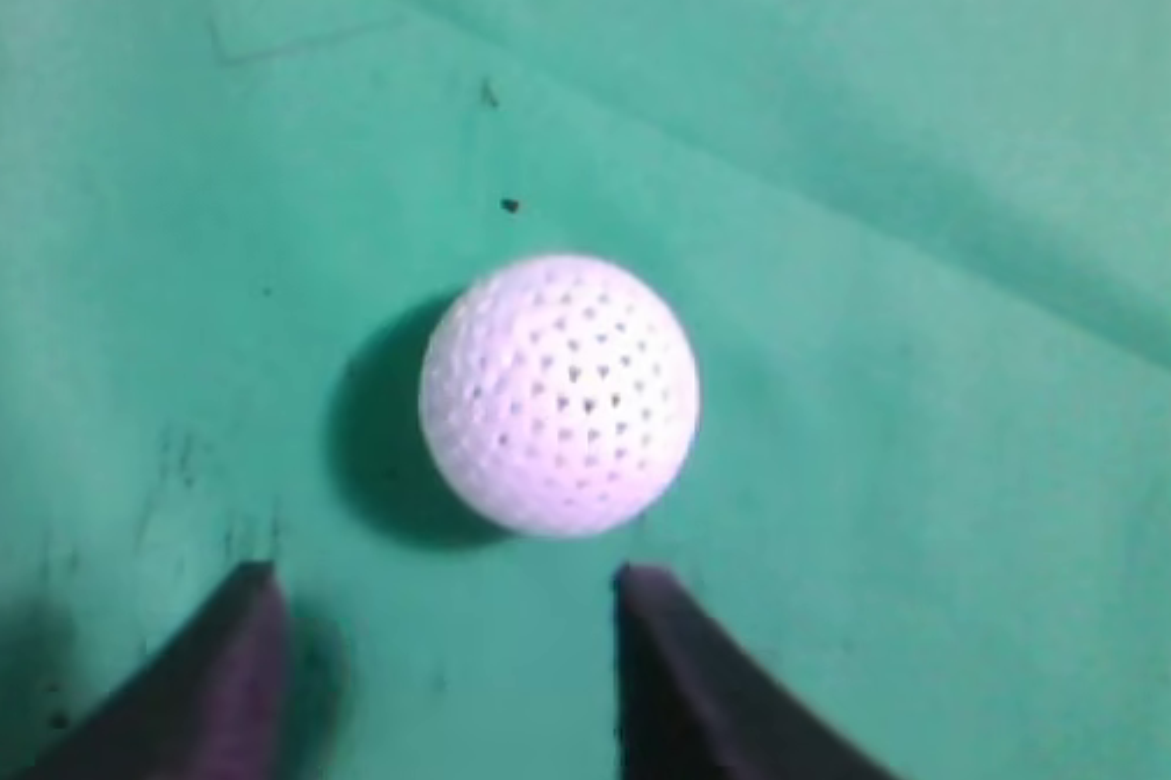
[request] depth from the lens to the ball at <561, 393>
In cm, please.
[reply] 14.9 centimeters
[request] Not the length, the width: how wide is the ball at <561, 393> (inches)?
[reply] 1.5 inches
